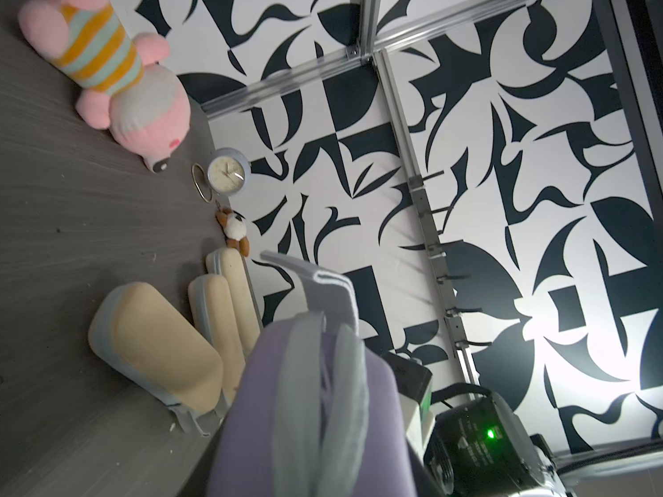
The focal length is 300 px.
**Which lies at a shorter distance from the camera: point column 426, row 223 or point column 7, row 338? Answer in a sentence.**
Between point column 426, row 223 and point column 7, row 338, the one closer to the camera is point column 7, row 338.

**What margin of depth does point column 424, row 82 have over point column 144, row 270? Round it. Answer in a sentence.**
Compared with point column 144, row 270, point column 424, row 82 is farther from the lens by 39 centimeters.

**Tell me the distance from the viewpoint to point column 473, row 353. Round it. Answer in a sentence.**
In this image, the depth of point column 473, row 353 is roughly 76 centimeters.

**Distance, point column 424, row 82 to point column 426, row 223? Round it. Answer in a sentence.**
Between point column 424, row 82 and point column 426, row 223, the distance is 32 centimeters.

